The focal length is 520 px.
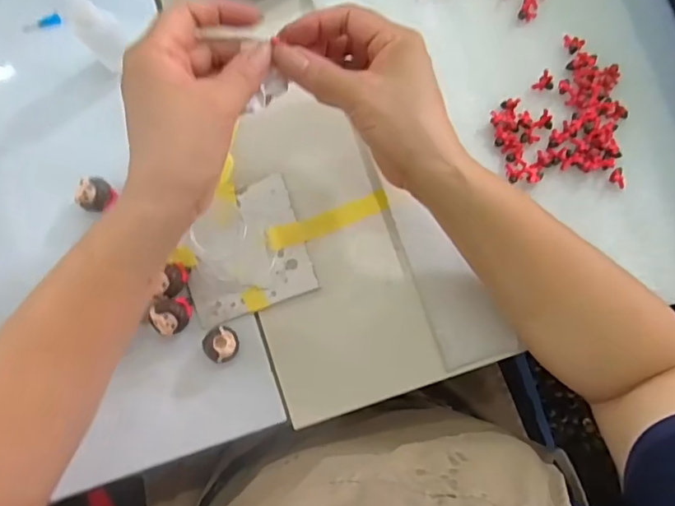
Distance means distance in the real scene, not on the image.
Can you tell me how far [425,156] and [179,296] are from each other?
19.7 centimetres

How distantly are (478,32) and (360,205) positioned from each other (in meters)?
0.165

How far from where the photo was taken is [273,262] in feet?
1.248

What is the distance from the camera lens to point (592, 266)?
302 mm

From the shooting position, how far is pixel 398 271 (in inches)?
14.91

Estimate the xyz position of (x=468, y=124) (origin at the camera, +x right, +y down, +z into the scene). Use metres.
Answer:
(0.100, -0.097, 0.395)

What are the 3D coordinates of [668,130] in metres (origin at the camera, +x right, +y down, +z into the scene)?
(0.246, -0.090, 0.380)

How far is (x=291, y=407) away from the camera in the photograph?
1.209 ft

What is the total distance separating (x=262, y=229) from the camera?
0.384 meters

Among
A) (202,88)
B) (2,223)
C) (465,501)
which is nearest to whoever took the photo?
(465,501)

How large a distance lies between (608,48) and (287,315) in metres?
0.314

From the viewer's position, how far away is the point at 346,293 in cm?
37.7

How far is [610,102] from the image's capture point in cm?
38.5

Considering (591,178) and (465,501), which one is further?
(591,178)

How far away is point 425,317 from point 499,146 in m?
0.140

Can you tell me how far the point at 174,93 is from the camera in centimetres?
27.4

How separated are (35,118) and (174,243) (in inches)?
8.61

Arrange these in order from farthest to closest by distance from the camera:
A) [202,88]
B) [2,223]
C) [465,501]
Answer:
1. [2,223]
2. [202,88]
3. [465,501]

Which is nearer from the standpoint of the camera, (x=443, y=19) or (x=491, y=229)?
(x=491, y=229)

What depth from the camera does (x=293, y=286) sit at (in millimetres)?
379

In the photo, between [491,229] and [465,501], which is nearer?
[465,501]

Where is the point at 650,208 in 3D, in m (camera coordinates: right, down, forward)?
(0.230, -0.032, 0.374)

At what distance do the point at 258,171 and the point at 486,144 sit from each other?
0.172 metres
